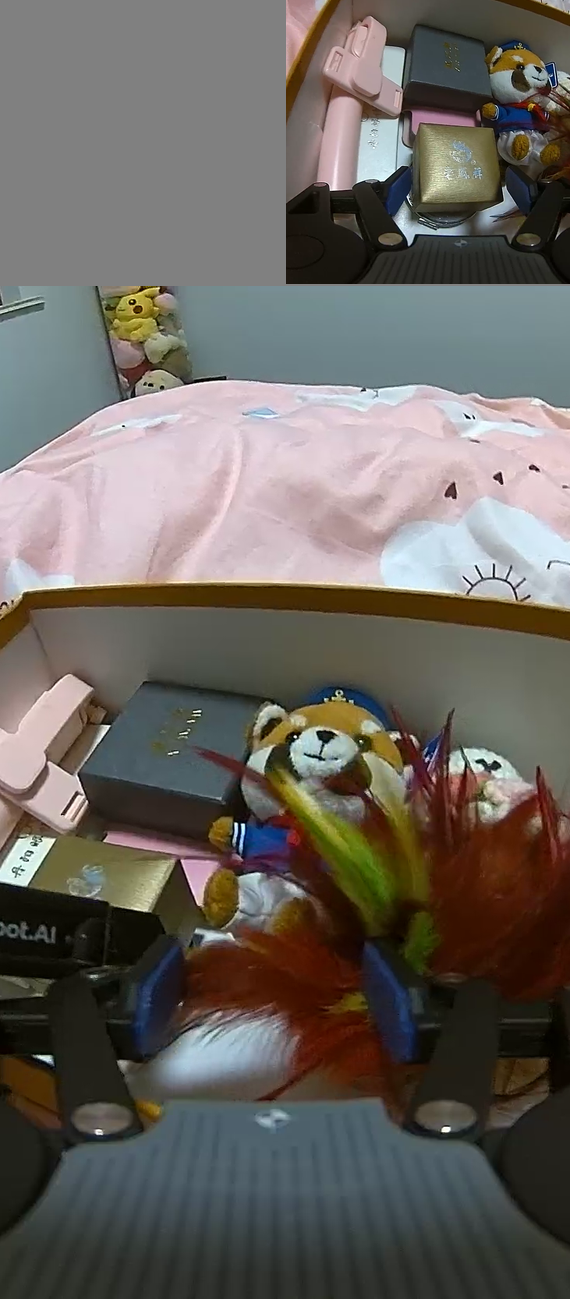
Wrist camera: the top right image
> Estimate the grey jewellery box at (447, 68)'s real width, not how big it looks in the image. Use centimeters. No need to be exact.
~7 cm.
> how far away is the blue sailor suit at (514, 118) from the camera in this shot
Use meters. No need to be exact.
~0.20 m.
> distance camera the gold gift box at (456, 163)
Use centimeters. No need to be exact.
~15 cm.
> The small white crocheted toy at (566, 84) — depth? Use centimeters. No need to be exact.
~24 cm.
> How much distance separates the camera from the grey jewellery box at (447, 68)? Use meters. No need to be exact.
~0.20 m.
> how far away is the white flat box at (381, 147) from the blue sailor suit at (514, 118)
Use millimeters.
~115 mm.
